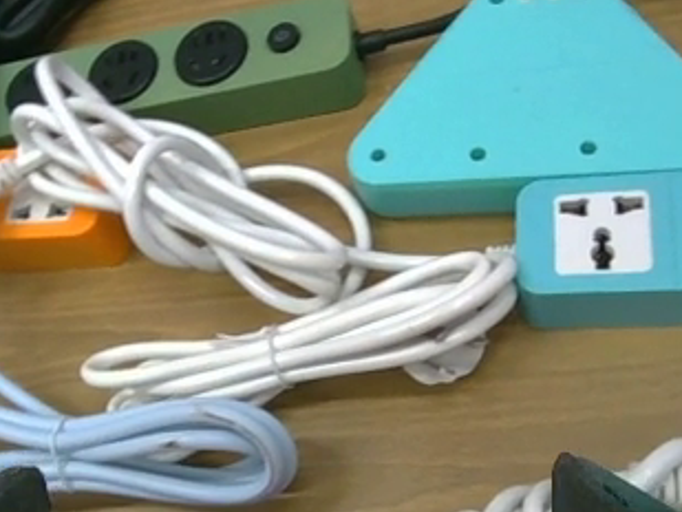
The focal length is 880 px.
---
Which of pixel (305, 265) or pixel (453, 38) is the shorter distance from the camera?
That would be pixel (305, 265).
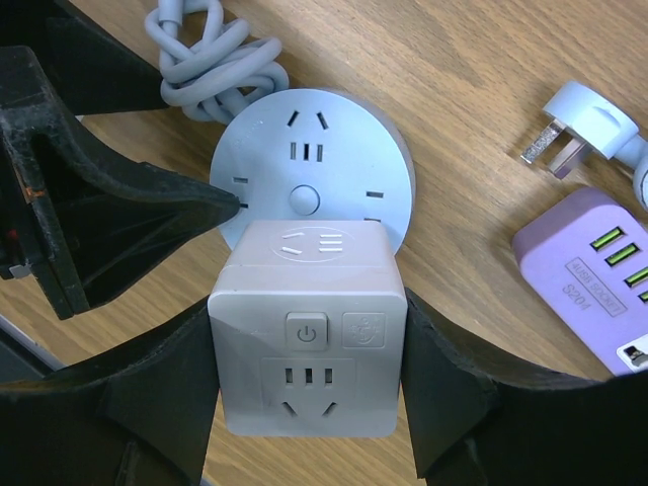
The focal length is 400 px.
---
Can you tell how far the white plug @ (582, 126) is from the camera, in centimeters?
Estimated at 16.0 centimetres.
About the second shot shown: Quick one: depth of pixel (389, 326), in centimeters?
Pixel (389, 326) sits about 11.8 centimetres away.
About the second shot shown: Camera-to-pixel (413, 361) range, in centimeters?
Maybe 11.5 centimetres.
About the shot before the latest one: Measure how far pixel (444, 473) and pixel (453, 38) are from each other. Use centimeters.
Around 18.0 centimetres.
